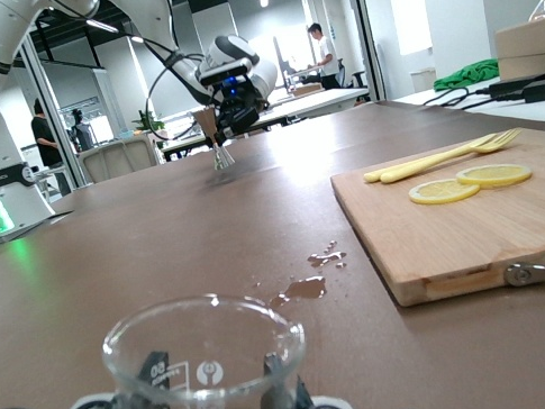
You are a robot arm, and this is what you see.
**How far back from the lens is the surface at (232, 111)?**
0.835m

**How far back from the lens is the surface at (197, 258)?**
0.460m

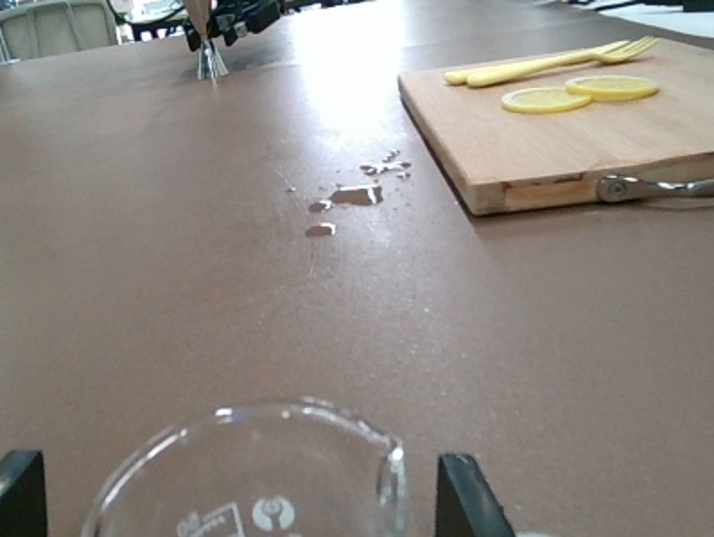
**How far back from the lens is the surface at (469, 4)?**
1.320m

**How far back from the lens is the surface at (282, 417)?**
0.215m

